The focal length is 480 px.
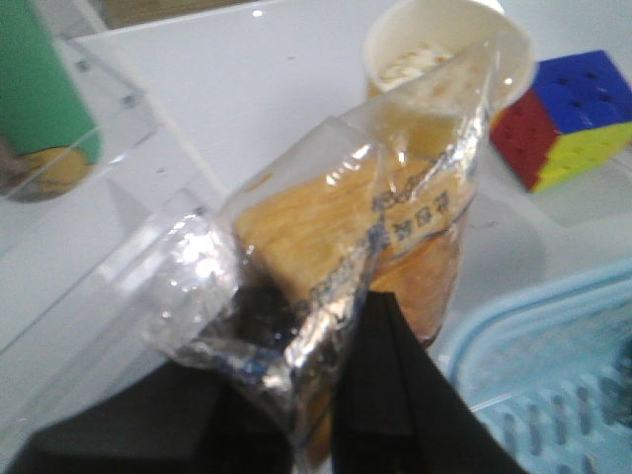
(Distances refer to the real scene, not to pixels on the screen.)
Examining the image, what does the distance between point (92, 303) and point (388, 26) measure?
34.7cm

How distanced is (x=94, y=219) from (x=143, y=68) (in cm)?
20.7

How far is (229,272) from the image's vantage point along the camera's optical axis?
0.338 feet

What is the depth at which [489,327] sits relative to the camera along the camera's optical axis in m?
0.24

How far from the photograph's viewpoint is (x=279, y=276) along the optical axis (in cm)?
9.7

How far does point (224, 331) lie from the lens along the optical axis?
9.2 cm

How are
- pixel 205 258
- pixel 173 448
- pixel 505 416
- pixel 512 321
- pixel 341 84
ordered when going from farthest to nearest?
pixel 341 84 > pixel 505 416 > pixel 512 321 > pixel 205 258 > pixel 173 448

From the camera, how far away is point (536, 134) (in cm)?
45.0

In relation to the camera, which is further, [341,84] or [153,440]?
[341,84]

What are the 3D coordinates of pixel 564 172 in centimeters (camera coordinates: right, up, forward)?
(24.1, 4.2, 47.6)

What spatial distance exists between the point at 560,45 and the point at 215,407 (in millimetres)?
653

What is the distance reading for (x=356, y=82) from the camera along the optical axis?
0.57 meters

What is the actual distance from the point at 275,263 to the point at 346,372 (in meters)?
0.03

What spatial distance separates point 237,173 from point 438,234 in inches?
15.85

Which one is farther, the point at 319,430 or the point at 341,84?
the point at 341,84

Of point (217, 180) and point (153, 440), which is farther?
point (217, 180)

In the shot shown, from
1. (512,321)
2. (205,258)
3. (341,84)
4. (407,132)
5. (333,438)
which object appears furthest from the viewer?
(341,84)

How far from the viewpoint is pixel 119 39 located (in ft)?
1.99

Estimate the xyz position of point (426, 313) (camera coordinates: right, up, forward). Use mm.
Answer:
(33, -29, 145)

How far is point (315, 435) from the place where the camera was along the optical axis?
0.09m

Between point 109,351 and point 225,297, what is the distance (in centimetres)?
37.3

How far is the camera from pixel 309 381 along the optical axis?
8.3 cm

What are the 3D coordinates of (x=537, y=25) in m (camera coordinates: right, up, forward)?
(0.278, 0.239, 0.616)
